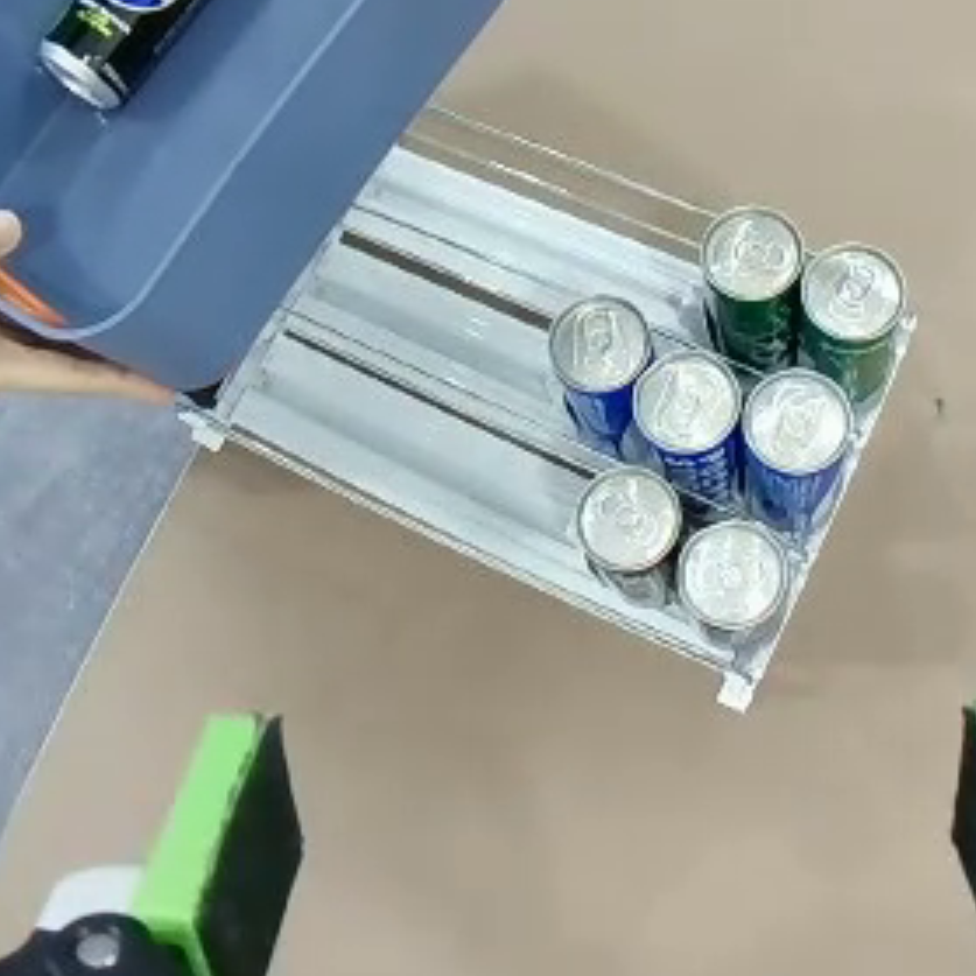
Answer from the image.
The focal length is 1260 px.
Q1. Length of the straight line joining the rack seen at (x=400, y=383) and the blue rectangular plastic tub seen at (x=299, y=82)? (Unit: centimetres) Just the number.
A1. 30.4

Q2. Which one is closer to the lens, the blue rectangular plastic tub seen at (x=299, y=82) or the rack seen at (x=400, y=383), in this image?
A2. blue rectangular plastic tub

Q3. Give me the width of the dark slim metal can seen at (x=851, y=285), please. (Unit: centimetres) Just the number.
A3. 4.8

Q4. Depth to the dark slim metal can seen at (x=851, y=285), please. (Unit: centimetres) Just the number.
A4. 60.8

